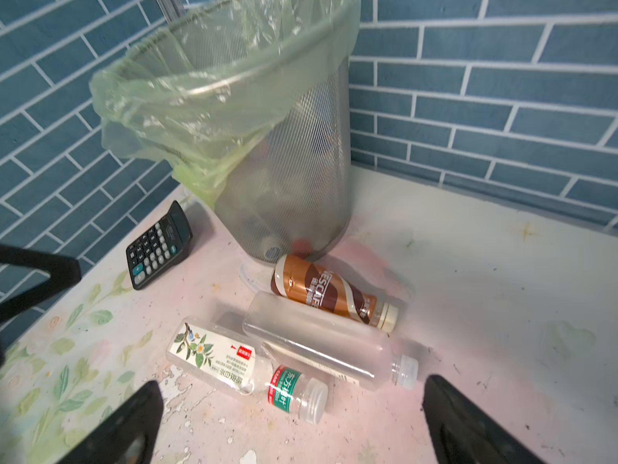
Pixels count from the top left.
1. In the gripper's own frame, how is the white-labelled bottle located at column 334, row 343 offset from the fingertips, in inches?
right: 2.1 in; down: 5.6 in; forward: 6.1 in
